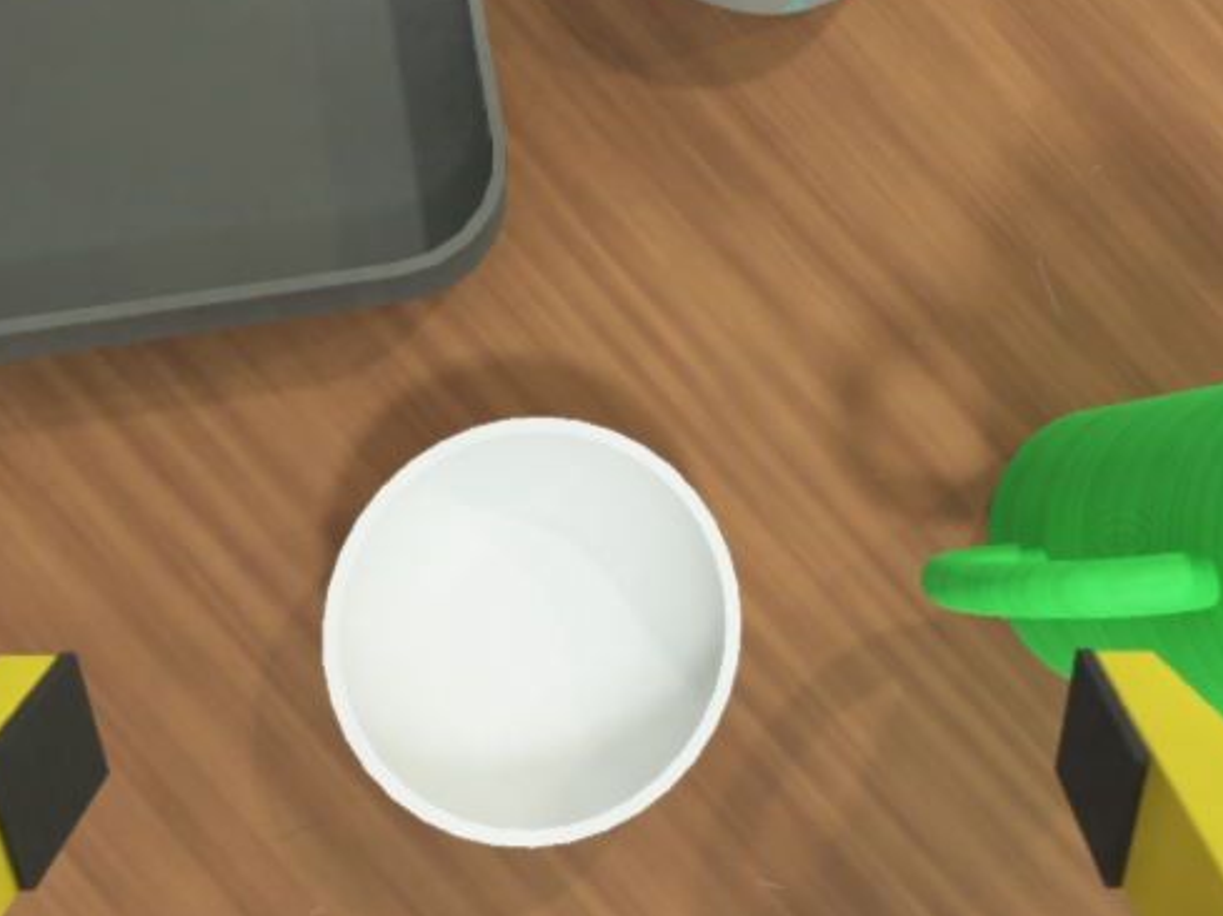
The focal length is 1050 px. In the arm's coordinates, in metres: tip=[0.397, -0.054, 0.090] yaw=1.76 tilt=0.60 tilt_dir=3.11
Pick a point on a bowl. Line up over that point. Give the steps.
Bowl: at (531, 631)
Going straight down, the gripper lands at: (541, 602)
Gap right in the image: about -0.002 m
Gap up in the image: about -0.007 m
Image right, in the arm's axes = (cos(yaw), sin(yaw)) = (cos(1.76), sin(1.76)) = (-0.188, 0.982)
Image up, in the arm's axes = (-sin(yaw), cos(yaw)) = (-0.982, -0.188)
Move = gap right * image right + gap up * image up = -0.002 * (-0.188, 0.982) + (-0.007) * (-0.982, -0.188) = (0.007, -0.001) m
Target = tip + move = (0.397, -0.054) + (0.007, -0.001) = (0.404, -0.055) m
Length of the move = sqrt(0.007^2 + (-0.001)^2) = 0.007 m
Already lined up (within 0.02 m)? 0.007 < 0.02, so yes
